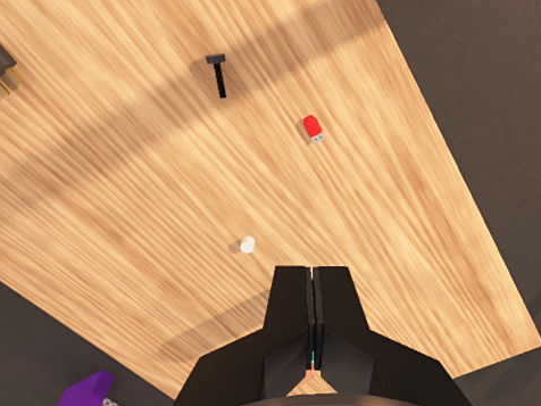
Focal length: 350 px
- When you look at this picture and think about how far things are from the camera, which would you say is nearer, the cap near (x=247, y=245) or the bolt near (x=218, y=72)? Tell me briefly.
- The bolt is closest.
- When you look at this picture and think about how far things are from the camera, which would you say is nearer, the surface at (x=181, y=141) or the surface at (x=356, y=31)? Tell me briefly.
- The surface at (x=356, y=31) is closest.
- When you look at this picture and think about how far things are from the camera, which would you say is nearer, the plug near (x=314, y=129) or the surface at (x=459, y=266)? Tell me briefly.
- The plug near (x=314, y=129) is closest.
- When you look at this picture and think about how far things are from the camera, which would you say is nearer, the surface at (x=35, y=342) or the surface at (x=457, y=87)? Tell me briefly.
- The surface at (x=457, y=87) is closest.
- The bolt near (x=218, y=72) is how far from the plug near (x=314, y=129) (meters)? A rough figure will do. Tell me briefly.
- approx 0.12 meters
